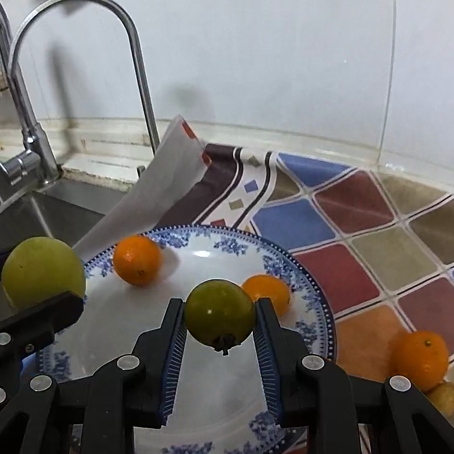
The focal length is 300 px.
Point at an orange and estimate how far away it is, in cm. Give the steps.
Pixel: (136, 255)
Endpoints: (114, 248), (158, 270)
Apparent size = √((158 − 114)² + (270 − 248)²) = 49 px
Real size ≈ 4.0 cm
Distance from the camera = focal length × real size / apparent size = 300 × 4.0 / 49 = 24.5 cm
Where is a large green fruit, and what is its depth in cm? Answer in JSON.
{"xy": [219, 315], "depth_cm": 10.2}
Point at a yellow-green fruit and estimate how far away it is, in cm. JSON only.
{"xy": [42, 268], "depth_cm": 12.8}
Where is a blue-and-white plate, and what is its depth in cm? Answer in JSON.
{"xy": [219, 435], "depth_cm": 14.2}
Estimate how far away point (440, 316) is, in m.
0.187
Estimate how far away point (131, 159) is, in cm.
44.1
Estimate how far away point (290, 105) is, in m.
0.300
